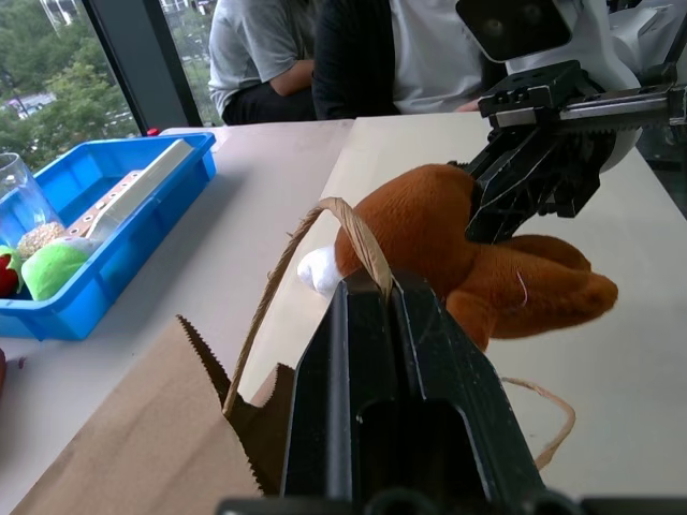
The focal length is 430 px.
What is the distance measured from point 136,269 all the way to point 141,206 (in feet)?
0.231

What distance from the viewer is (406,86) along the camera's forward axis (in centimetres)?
91.3

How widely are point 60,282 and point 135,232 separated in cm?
9.0

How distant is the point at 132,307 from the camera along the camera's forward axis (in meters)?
0.428

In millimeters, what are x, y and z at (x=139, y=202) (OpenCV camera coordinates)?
(-234, -68, 489)

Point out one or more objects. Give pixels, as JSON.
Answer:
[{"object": "cord handle", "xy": [369, 251]}]

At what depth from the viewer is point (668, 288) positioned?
333 millimetres

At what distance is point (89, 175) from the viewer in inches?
26.04

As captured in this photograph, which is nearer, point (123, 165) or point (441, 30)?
point (123, 165)

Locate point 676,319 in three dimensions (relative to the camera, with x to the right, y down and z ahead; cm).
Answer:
(24.8, 4.3, 30.8)

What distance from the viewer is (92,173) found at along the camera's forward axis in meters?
0.666

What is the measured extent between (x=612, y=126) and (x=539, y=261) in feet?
0.195

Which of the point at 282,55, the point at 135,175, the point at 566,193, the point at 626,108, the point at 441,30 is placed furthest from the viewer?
the point at 282,55

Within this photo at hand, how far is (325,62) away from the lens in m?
0.890

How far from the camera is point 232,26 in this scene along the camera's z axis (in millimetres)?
1212

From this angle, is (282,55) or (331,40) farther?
(282,55)

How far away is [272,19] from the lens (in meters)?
1.148

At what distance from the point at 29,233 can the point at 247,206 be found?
24.5 cm
